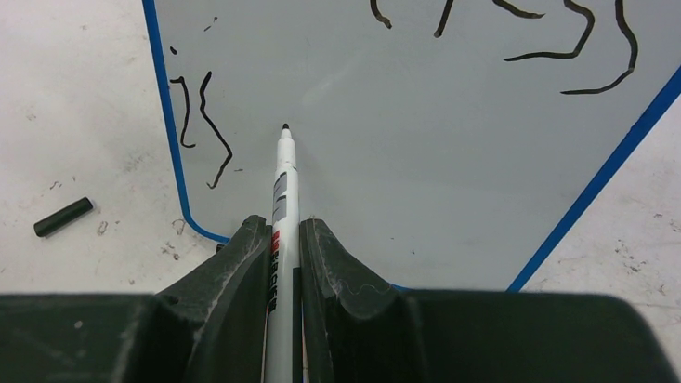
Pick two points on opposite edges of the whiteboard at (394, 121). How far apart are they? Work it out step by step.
Physical size ≈ 21.6 cm
Edges: (166, 121), (655, 121)
Apparent size = 655 - 166 = 489 px
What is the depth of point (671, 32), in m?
0.130
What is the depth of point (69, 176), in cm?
33.0
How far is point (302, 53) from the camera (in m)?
0.173
